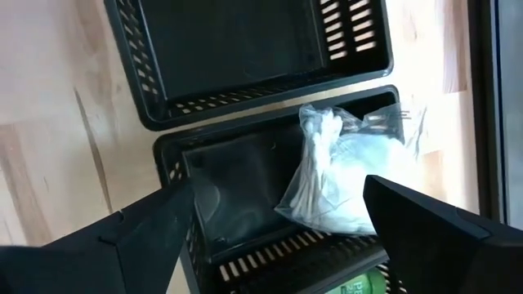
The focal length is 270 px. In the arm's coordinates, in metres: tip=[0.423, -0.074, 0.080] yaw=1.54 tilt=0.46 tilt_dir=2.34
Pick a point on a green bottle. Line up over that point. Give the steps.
Green bottle: at (369, 282)
Going straight down, the gripper lands at: (234, 169)
Gap right in the picture ≈ 0.108 m
Gap up in the picture ≈ -0.096 m
Picture right, in the arm's axes = (cos(yaw), sin(yaw)) = (cos(1.54), sin(1.54)) = (0.031, 1.000)
Picture up, in the arm's axes = (-sin(yaw), cos(yaw)) = (-1.000, 0.031)
Move = gap right × picture right + gap up × picture up = 0.108 × (0.031, 1.000) + (-0.096) × (-1.000, 0.031) = (0.099, 0.105) m
Goal = tip + move = (0.423, -0.074) + (0.099, 0.105) = (0.522, 0.031) m
Length of the move = √(0.099² + 0.105²) = 0.144 m
Lined up before moving (within 0.02 m)? 0.144 ≥ 0.02, so no
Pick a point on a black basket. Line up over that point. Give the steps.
Black basket: at (224, 56)
Going straight down, the gripper lands at: (234, 169)
Gap right in the picture ≈ -0.007 m
Gap up in the picture ≈ 0.081 m
Picture right, in the arm's axes = (cos(yaw), sin(yaw)) = (cos(1.54), sin(1.54)) = (0.031, 1.000)
Picture up, in the arm's axes = (-sin(yaw), cos(yaw)) = (-1.000, 0.031)
Move = gap right × picture right + gap up × picture up = -0.007 × (0.031, 1.000) + 0.081 × (-1.000, 0.031) = (-0.081, -0.004) m
Goal = tip + move = (0.423, -0.074) + (-0.081, -0.004) = (0.342, -0.078) m
Length of the move = √((-0.081)² + (-0.004)²) = 0.081 m
Lined up before moving (within 0.02 m)? 0.081 ≥ 0.02, so no
